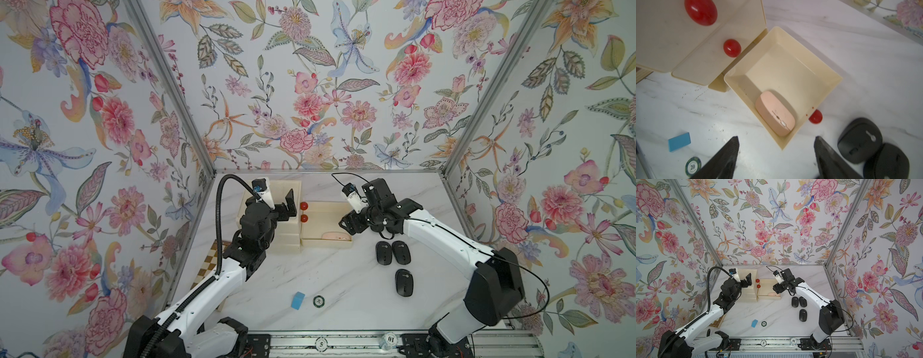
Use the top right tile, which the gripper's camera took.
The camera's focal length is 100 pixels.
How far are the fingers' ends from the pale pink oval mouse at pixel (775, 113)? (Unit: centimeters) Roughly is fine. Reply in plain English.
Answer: The straight-line distance between the gripper tips and the pale pink oval mouse at pixel (775, 113) is 14 cm.
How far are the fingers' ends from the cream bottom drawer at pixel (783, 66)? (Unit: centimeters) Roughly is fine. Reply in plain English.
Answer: The straight-line distance between the gripper tips and the cream bottom drawer at pixel (783, 66) is 22 cm.
